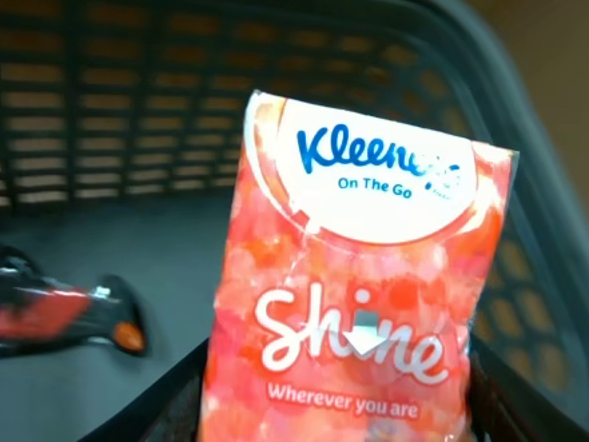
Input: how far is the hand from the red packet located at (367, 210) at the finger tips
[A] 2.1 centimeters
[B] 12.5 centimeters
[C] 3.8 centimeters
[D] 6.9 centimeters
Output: [C]
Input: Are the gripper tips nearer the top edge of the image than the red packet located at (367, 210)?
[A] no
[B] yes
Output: [A]
